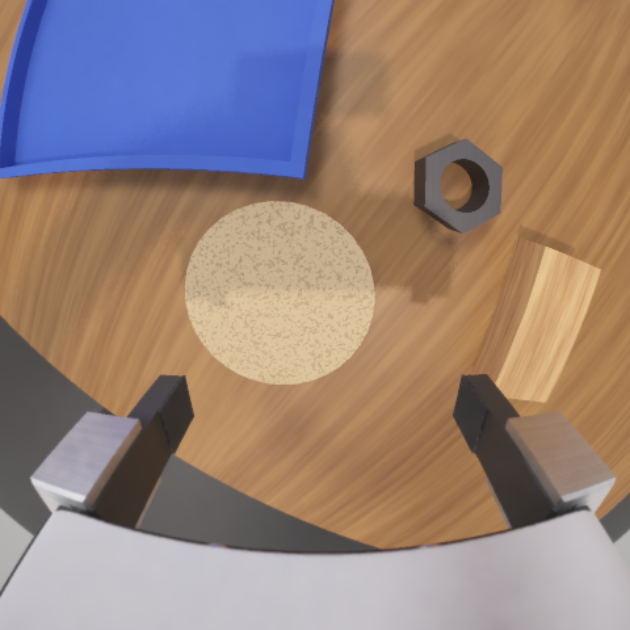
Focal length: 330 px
[request] The block at [536, 320] within 20 centimetres of the fingers' ends?
[reply] Yes.
[request] How far across, left or right, is the nut at [481, 184] from the jaws? Answer in centimetres. Digits only. Use signs: + is right.
[reply] +7.6
[request] Looking through the gripper camera, what's the vertical distance between the gripper's aim line and point [395, 0]? Answer in centimetres. Digits only. Count down as positive.
[reply] -17.7
[request] what is distance of the coaster at [280, 293] to the camera
Answer in centimetres. Digits only.
[reply] 17.0
[request] The coaster at [280, 293] on the left side of the tool?
[reply] Yes.
[request] Describe the move, relative to the hand, that would put the fingertips at point [192, 240]. Answer in centimetres. Digits only. Use signs: + is right and down and forward.
[reply] -6.9, -4.3, +7.6
